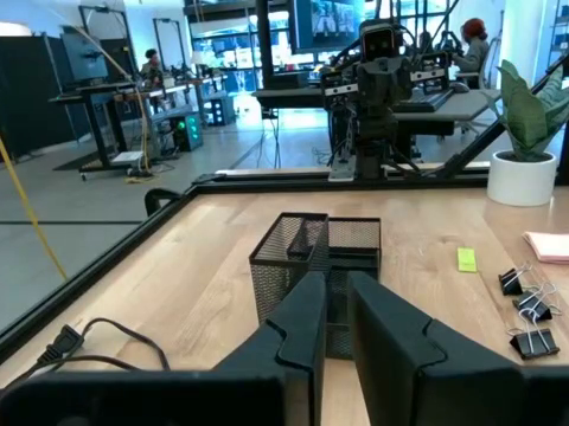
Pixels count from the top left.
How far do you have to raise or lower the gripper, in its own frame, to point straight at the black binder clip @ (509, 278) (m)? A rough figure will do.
0.15 m down
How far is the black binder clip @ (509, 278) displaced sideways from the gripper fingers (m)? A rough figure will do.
0.22 m to the right
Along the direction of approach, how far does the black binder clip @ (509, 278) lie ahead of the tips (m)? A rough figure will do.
approx. 0.28 m
